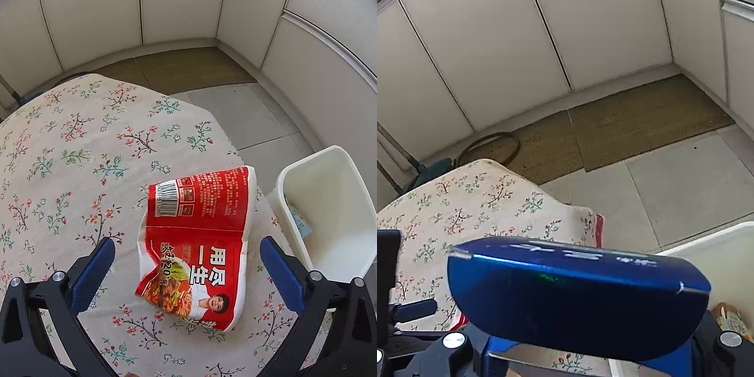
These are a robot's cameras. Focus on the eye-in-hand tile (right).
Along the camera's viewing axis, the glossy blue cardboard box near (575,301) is 5.9 cm out.
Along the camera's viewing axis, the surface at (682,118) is 86.3 cm out.
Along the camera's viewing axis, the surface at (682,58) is 89.1 cm out.
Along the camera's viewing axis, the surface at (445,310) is 35.7 cm out.
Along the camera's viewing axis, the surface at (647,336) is 5.8 cm out.
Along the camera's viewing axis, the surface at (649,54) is 96.7 cm out.
